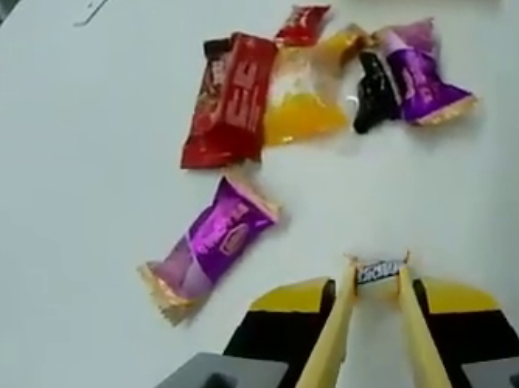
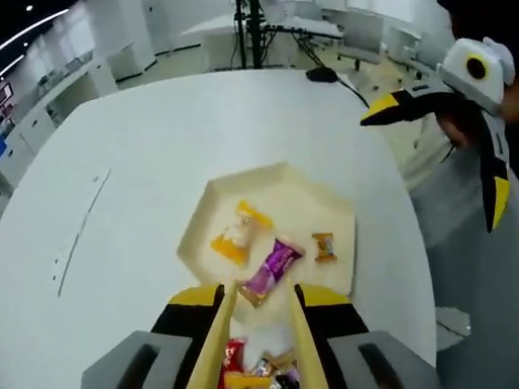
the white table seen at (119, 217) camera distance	0.301 meters
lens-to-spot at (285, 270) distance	0.227 meters
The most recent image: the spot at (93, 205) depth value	0.320 meters
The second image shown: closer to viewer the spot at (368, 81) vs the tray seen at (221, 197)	the tray seen at (221, 197)
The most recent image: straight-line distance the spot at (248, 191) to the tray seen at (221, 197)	0.041 meters
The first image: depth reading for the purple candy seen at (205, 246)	0.165 meters
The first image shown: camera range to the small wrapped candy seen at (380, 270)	0.135 meters
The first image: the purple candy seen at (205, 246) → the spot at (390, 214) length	0.095 meters
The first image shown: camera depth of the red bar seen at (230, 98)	0.182 meters
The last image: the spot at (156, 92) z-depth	0.587 meters
